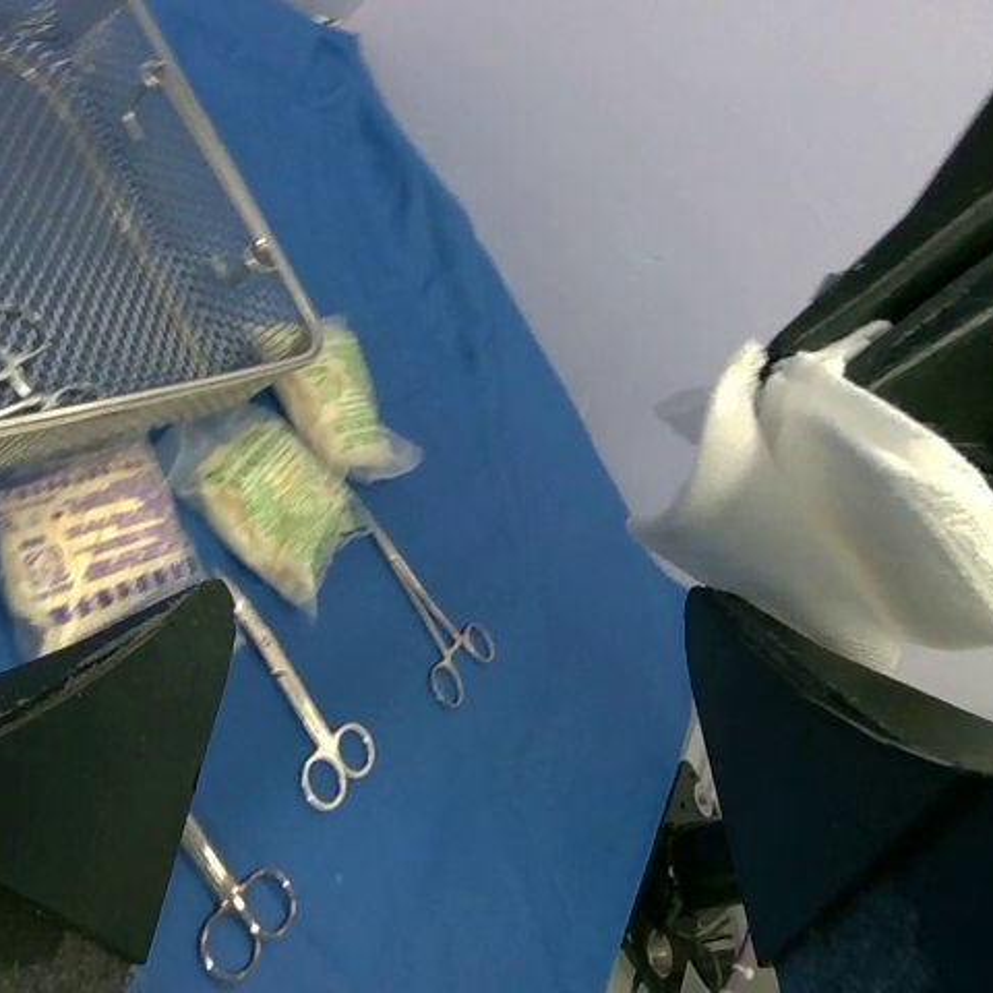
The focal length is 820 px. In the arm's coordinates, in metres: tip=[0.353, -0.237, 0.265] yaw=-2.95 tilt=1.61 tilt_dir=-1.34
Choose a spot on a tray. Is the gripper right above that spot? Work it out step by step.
Tray: at (34, 174)
Where the gripper would land: (460, 599)
Offset right in the picture ≈ -0.103 m
Offset up in the picture ≈ 0.318 m
Picture right, in the arm's axes = (cos(yaw), sin(yaw)) = (cos(-2.95), sin(-2.95)) = (-0.982, -0.190)
Picture up, in the arm's axes = (-sin(yaw), cos(yaw)) = (0.190, -0.982)
Move = offset right × picture right + offset up × picture up = -0.103 × (-0.982, -0.190) + 0.318 × (0.190, -0.982) = (0.162, -0.293) m
Goal = tip + move = (0.353, -0.237) + (0.162, -0.293) = (0.515, -0.530) m
Distance to move = √(0.162² + (-0.293)²) = 0.335 m
Lined up (within 0.02 m)? 0.335 ≥ 0.02, so no
